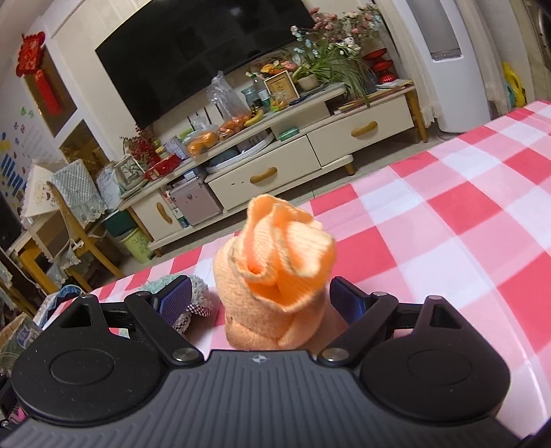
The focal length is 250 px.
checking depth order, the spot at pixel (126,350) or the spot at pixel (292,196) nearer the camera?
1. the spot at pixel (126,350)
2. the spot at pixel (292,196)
1
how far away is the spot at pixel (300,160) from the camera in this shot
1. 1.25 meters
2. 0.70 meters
1
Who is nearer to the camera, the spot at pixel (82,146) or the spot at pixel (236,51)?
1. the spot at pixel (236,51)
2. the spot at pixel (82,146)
1
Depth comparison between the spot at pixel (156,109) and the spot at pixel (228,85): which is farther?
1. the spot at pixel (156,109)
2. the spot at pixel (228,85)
1
